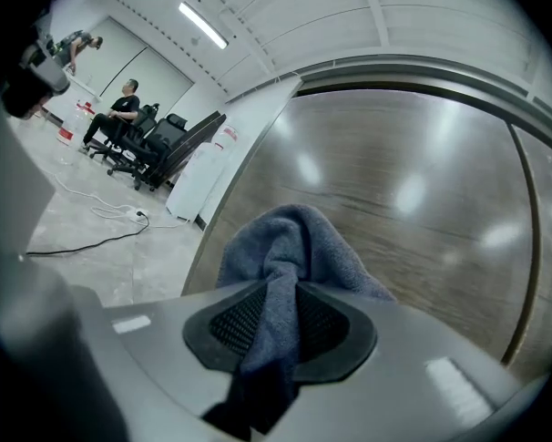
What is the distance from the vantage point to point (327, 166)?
5.09 inches

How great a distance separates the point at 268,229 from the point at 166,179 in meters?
2.477

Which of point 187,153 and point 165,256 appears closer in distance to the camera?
point 165,256

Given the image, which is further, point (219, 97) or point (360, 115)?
point (219, 97)

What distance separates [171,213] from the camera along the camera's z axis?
3.812 ft

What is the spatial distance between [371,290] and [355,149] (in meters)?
0.130

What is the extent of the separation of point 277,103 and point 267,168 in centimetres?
183.2

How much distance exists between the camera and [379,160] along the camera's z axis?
101 mm

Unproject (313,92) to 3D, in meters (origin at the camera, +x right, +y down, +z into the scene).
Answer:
(0.068, -0.240, 0.192)

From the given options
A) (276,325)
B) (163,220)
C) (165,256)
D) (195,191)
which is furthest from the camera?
(195,191)

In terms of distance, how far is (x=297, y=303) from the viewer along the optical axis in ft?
0.313

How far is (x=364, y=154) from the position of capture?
0.110 m

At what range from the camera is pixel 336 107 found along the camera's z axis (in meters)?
0.146

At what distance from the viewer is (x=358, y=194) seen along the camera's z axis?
10.5 centimetres

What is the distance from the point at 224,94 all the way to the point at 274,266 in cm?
425.4

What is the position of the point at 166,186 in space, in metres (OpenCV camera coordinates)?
(-2.117, -0.643, 2.219)

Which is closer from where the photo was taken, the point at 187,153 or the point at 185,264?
the point at 185,264

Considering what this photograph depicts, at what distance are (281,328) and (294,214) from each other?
89 millimetres

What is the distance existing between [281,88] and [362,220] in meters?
2.401

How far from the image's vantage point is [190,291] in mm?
193

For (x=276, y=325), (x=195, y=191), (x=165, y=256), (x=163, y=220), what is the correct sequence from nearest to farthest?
(x=276, y=325) < (x=165, y=256) < (x=163, y=220) < (x=195, y=191)

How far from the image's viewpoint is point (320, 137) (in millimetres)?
146

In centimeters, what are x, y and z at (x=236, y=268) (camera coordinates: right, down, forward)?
(-3.5, 4.2, 11.6)
